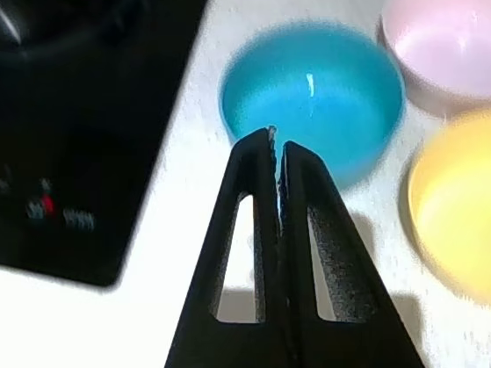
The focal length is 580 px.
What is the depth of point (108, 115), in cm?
41.9
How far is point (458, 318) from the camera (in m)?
0.34
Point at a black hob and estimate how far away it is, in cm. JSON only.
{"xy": [5, 65], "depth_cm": 44.7}
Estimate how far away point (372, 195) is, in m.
0.38
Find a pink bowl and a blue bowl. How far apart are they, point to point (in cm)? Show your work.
Pink bowl: at (478, 14), depth ≈ 42.5 cm
Blue bowl: at (314, 80), depth ≈ 40.3 cm
Difference across the image ≈ 13.7 cm
Depth difference = 42.5 - 40.3 = 2.2 cm
Straight-line distance = √(difference across the image² + depth difference²) = √(13.7² + 2.2²) = 13.9 cm
